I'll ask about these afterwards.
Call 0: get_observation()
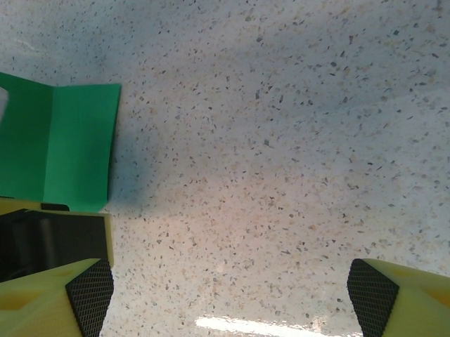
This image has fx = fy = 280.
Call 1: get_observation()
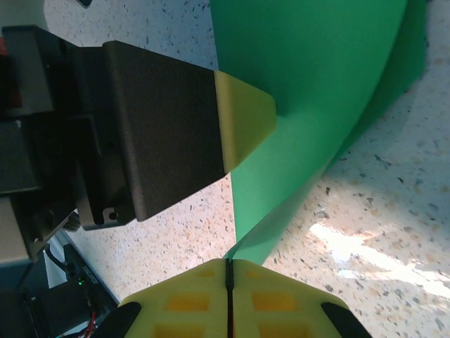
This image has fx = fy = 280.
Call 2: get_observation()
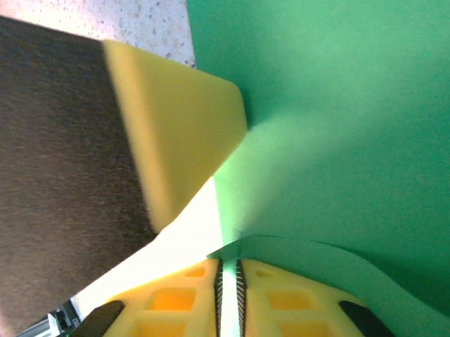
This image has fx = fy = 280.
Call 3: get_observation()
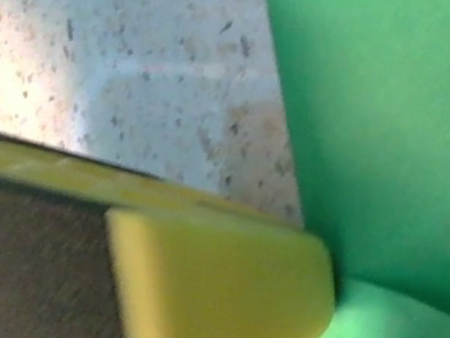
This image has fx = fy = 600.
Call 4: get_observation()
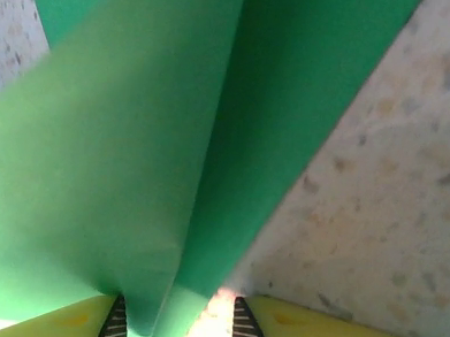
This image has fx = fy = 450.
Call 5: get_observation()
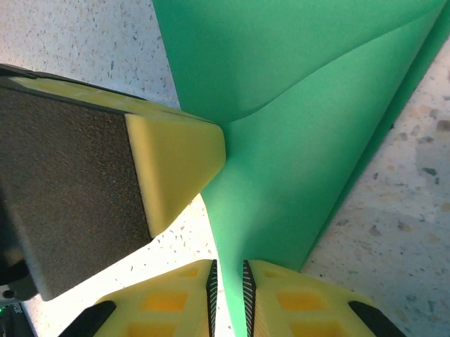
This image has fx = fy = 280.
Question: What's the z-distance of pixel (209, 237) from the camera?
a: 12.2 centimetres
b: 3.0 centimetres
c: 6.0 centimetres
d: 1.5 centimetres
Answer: a

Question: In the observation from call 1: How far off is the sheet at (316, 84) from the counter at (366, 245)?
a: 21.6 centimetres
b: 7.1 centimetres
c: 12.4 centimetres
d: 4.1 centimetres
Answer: b

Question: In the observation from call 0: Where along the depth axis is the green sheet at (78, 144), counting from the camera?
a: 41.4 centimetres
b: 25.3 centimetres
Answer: b

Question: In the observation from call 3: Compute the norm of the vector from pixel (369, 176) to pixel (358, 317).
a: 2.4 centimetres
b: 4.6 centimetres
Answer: a

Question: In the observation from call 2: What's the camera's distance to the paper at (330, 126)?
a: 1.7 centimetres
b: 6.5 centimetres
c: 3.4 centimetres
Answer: b

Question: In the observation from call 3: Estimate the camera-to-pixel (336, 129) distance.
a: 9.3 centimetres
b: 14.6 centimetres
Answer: a

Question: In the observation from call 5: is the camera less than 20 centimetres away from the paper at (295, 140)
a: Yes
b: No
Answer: a

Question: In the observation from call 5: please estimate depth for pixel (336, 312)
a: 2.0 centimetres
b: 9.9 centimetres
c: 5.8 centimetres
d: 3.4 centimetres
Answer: c

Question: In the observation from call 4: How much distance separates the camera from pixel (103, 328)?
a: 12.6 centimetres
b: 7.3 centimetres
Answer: b

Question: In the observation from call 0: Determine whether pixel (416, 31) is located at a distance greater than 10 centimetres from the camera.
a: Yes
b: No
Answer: a

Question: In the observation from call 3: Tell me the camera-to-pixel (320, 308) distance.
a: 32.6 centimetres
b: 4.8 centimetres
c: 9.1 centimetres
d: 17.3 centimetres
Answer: c

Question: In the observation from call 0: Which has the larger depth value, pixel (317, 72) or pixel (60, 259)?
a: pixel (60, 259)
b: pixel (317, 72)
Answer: b

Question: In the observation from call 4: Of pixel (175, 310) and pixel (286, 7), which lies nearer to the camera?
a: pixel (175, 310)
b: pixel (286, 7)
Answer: b

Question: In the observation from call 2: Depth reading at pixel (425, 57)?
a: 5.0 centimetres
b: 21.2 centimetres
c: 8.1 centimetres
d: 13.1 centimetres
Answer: a

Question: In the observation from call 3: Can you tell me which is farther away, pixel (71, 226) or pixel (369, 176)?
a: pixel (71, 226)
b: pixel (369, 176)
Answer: b

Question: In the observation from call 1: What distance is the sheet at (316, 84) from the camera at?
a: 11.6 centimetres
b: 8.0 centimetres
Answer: a

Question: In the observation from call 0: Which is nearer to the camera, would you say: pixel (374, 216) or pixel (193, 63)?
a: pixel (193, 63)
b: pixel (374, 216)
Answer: b

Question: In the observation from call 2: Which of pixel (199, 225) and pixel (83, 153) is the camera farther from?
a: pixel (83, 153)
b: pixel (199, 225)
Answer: b

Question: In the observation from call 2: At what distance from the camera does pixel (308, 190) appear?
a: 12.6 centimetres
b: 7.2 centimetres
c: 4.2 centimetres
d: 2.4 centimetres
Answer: b

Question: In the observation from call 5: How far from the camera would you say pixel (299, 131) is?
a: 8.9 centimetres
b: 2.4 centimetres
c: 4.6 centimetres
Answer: a

